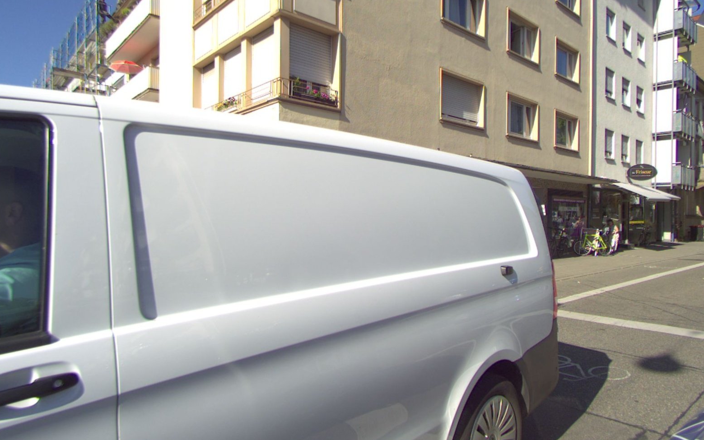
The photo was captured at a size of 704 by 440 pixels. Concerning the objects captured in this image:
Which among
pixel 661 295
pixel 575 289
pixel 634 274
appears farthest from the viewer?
pixel 634 274

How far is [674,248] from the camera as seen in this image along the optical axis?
22743 mm

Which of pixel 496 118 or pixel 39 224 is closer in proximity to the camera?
pixel 39 224

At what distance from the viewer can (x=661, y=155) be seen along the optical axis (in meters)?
26.2

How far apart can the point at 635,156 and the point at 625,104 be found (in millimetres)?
2837

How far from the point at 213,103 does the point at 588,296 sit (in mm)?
9168

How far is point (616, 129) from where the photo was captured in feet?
73.2

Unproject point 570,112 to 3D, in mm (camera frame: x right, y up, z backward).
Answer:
(8903, 4233, -18809)

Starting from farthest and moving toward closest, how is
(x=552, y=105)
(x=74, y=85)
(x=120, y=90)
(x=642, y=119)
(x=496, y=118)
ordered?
(x=642, y=119) > (x=552, y=105) > (x=496, y=118) > (x=120, y=90) > (x=74, y=85)

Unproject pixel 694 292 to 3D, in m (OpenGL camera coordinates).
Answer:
(6.88, -1.40, -9.46)

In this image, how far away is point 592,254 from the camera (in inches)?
725

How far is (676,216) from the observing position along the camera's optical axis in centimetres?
2933

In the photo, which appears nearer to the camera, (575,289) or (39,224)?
(39,224)

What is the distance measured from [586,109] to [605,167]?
3136 mm

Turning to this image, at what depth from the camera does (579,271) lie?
43.1ft

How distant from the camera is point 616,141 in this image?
2231 cm

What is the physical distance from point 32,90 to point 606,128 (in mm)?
23975

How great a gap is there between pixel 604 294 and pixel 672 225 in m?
25.3

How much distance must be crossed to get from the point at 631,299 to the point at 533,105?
398 inches

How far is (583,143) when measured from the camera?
19482mm

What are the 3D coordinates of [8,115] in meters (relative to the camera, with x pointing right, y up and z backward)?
(-0.89, 0.26, -1.11)

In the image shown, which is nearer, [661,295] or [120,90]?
[120,90]

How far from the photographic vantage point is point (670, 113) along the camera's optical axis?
25.9 m
